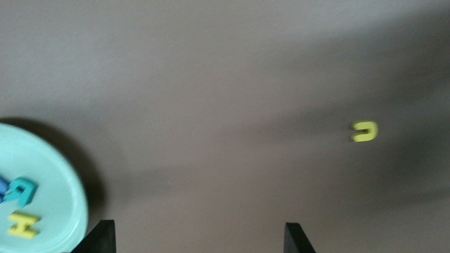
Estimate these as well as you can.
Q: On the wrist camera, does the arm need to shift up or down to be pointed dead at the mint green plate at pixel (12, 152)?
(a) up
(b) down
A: (a)
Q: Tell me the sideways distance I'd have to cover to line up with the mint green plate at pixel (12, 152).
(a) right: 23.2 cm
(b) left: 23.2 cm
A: (b)
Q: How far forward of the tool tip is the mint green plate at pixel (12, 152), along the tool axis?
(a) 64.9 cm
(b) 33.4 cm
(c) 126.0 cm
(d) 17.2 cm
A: (d)
